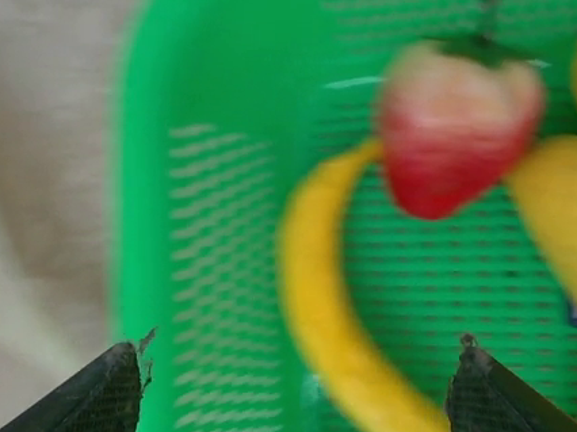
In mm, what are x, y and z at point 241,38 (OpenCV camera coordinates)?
(-17, -66, 196)

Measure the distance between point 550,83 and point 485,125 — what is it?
0.067 m

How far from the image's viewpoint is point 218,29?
0.188 meters

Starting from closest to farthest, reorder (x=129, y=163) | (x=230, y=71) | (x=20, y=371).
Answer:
1. (x=129, y=163)
2. (x=230, y=71)
3. (x=20, y=371)

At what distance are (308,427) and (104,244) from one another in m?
0.143

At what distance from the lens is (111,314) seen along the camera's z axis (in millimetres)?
292

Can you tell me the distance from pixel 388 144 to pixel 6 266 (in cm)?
23.6

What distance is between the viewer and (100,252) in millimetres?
294

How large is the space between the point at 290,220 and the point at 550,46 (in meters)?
0.130

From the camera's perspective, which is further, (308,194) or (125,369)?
(308,194)

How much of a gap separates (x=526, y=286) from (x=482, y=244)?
25 mm

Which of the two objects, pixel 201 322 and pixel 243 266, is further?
pixel 243 266

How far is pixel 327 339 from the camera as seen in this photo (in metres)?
0.220

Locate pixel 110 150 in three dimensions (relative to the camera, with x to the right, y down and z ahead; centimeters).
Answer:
(-9.8, -3.6, 29.3)

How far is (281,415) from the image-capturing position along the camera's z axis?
24.4 centimetres

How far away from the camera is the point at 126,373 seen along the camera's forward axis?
0.285 ft

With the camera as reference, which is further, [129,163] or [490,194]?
[490,194]

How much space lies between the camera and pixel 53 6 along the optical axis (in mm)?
304

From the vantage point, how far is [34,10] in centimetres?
30.8

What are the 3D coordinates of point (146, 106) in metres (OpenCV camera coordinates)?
(-0.048, -0.037, 0.180)

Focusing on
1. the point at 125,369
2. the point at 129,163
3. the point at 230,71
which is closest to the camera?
the point at 125,369

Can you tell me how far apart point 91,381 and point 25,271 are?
261 millimetres

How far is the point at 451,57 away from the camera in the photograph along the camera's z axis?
0.185 m
